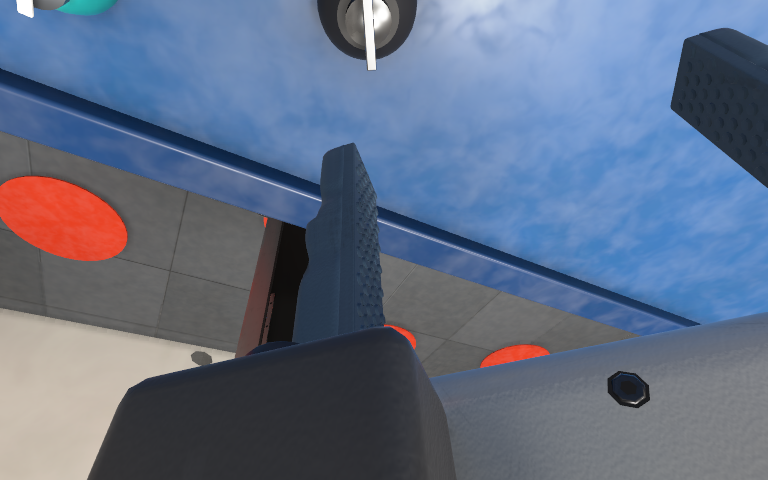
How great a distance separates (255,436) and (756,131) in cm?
12.3

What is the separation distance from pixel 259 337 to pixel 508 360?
205.8 centimetres

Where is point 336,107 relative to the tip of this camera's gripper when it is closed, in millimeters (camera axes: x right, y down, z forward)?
(-38, -98, 235)

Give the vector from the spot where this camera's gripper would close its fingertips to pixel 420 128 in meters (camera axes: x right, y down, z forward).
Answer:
(0.041, -0.084, 0.255)

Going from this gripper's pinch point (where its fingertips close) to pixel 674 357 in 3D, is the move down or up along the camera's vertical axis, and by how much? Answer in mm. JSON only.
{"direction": "down", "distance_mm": 38}

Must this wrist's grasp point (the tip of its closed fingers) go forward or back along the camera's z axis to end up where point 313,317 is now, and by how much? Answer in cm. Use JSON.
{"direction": "back", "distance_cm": 5.3}

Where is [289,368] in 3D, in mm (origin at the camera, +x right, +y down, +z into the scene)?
(-9, 12, 37)

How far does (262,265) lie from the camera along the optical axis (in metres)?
0.987

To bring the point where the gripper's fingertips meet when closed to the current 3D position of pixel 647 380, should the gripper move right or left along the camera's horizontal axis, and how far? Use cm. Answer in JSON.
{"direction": "right", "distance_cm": 3.6}

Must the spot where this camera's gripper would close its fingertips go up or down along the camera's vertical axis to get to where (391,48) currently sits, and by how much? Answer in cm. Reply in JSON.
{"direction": "up", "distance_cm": 12.1}

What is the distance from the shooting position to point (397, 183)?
1.425 feet

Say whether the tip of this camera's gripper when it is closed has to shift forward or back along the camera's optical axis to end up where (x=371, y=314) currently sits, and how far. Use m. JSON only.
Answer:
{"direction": "back", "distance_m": 0.044}

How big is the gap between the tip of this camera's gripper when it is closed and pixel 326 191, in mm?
26

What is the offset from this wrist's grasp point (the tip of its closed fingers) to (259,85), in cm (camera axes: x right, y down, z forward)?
(-10.4, -11.2, 21.8)

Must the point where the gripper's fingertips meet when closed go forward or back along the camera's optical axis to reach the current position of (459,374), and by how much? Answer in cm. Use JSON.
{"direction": "back", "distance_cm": 7.8}

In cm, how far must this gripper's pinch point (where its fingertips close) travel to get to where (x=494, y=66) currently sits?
27.1

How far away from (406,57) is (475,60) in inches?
2.37

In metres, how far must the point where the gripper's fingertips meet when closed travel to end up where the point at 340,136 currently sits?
0.270

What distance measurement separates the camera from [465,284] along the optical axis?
197.5cm

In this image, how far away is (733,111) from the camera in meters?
0.099
